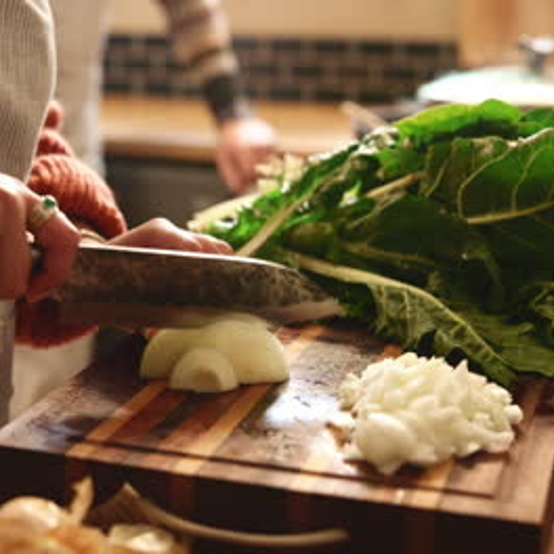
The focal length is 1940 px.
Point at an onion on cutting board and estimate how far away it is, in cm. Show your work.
Pixel: (215, 355)
Edges: (141, 361), (282, 351)
Apparent size = √((282 − 141)² + (361 − 351)²) = 141 px
Physical size ≈ 9.0 cm
Distance = focal length × physical size / apparent size = 1940 × 9.0 / 141 = 123.8 cm
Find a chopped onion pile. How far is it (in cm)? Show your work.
Pixel: (422, 412)
Edges: (334, 418), (521, 414)
Apparent size = √((521 − 334)² + (418 − 414)²) = 187 px
Physical size ≈ 10.8 cm
Distance = focal length × physical size / apparent size = 1940 × 10.8 / 187 = 112.0 cm
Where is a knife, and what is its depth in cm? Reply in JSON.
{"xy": [129, 282], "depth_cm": 123.1}
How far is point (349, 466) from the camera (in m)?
1.110
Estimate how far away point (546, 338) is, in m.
1.317
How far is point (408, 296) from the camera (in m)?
1.352
